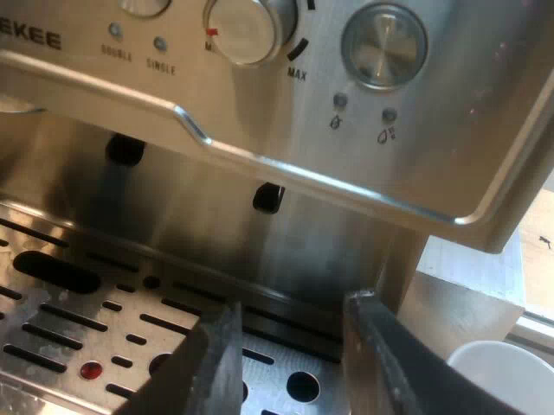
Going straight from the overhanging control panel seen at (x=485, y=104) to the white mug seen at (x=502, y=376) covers 23.2 centimetres.
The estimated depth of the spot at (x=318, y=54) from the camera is 13.2 centimetres.
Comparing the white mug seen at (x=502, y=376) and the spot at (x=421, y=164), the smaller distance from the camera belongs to the spot at (x=421, y=164).
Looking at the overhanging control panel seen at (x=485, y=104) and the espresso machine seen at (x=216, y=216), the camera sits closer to the overhanging control panel.
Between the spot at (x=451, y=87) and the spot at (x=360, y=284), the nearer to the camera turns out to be the spot at (x=451, y=87).
